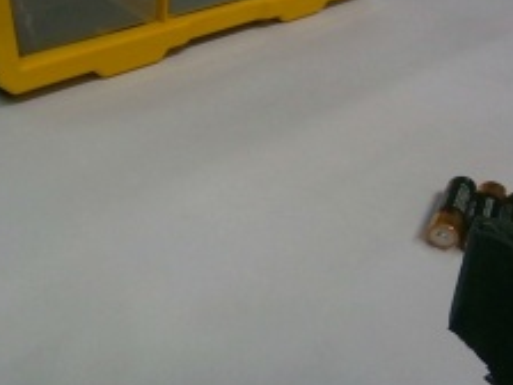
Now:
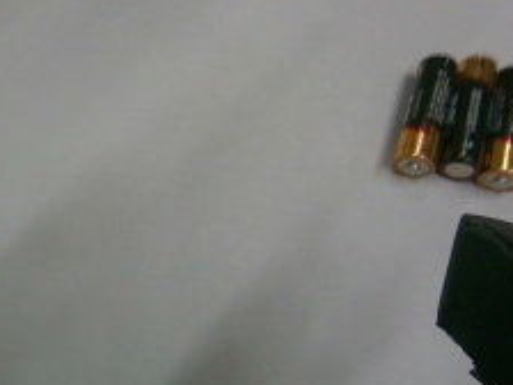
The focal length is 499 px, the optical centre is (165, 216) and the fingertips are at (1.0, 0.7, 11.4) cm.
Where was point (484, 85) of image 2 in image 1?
[496, 197]
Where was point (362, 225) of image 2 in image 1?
[400, 269]
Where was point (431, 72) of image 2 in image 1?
[456, 184]
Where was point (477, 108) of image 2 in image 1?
[490, 207]
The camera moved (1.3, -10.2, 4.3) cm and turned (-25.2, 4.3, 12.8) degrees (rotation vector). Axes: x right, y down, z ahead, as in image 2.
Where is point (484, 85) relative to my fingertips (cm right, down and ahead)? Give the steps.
Match in image 1: (496, 197)
Lens distortion: small
Corrected for the turn = (496, 197) rotated by (25.2, -4.3, -12.8) degrees = (451, -116)
Parallax in y = -116 − 85 = -201 px
Pixels from centre = -116 − 216 = -332 px
Depth = (focal length × move down − pixels from centre × move ahead) / parallax = (499 × (-10.2) − (-332) × 4.3) / (-201) = (-5089.8 − (-1427.6)) / (-201) = -3662.2 / (-201) = 18.2 cm
Right of the camera ≈ 11.8 cm
Down from the camera ≈ -4.8 cm
Offset = (right, down, depth) − fingertips = (11.8, -4.8, 18.2) − (1.0, 0.7, 11.4) = (10.8, -5.5, 6.8) cm
Between the fingers? no
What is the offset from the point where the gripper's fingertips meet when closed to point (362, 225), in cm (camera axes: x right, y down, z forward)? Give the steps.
Match in image 1: (400, 269)
Lens distortion: small
Corrected for the turn = (400, 269) rotated by (25.2, -4.3, -12.8) degrees = (352, -7)
Parallax in y = -7 − 225 = -232 px
Pixels from centre = -7 − 216 = -223 px
Depth = (focal length × move down − pixels from centre × move ahead) / parallax = (499 × (-10.2) − (-223) × 4.3) / (-232) = (-5089.8 − (-958.9)) / (-232) = -4130.9 / (-232) = 17.8 cm
Right of the camera = (x − centre x) × depth / focal length = (362 − 165) × 17.8 / 499 = 7.0 cm
Down from the camera = (y − centre y) × depth / focal length = (225 − 216) × 17.8 / 499 = 0.3 cm
Offset = (right, down, depth) − fingertips = (7.0, 0.3, 17.8) − (1.0, 0.7, 11.4) = (6.0, -0.4, 6.4) cm
Between the fingers? no
